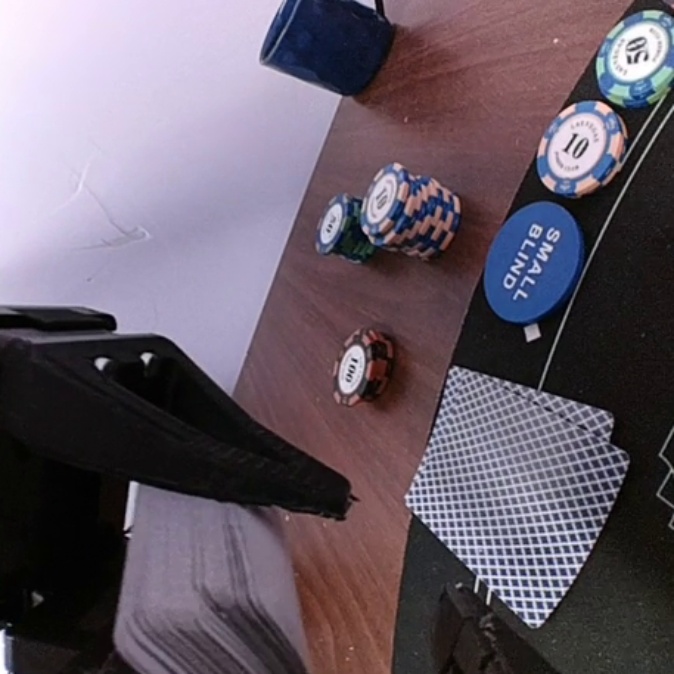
How much more forward travel do the fingers need to be level with the single chip?
approximately 16.8 cm
Follow the gripper's pointing line: does it get within 2 cm of the single chip?
no
Would the gripper have to move left or right to meet the blue small-blind disc?
right
If we only count the gripper's forward direction, how far is the blue small-blind disc from the fingertips?
approximately 10.5 cm
Up or down in the image to point at the blue small-blind disc?
up
